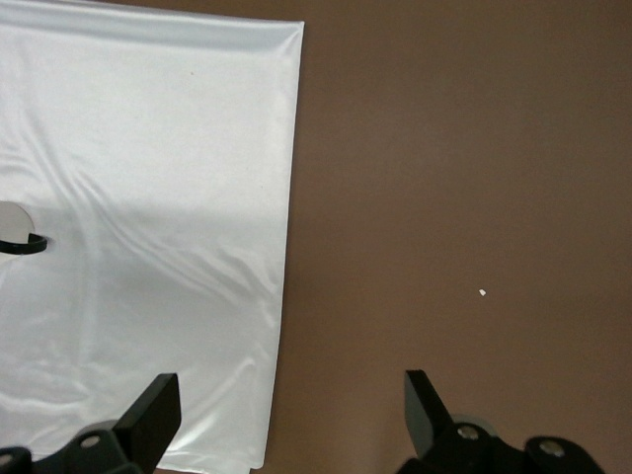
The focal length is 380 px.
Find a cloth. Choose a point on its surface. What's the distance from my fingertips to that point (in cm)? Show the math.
Where the fingertips would meet: pixel (293, 377), depth ≈ 16.4 cm
Cloth: pixel (148, 118), depth ≈ 53.6 cm
Ahead = object depth - fingertip depth = 53.6 - 16.4 = 37.2 cm
Right of the fingertips ≈ -22.9 cm
Down from the fingertips ≈ -22.8 cm
Distance = sqrt(ahead^2 + right^2 + down^2) = sqrt(37.2^2 + (-22.9)^2 + (-22.8)^2) = 49.3 cm
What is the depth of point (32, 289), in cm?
57.3
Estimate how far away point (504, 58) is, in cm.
52.1
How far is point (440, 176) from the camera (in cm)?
54.7
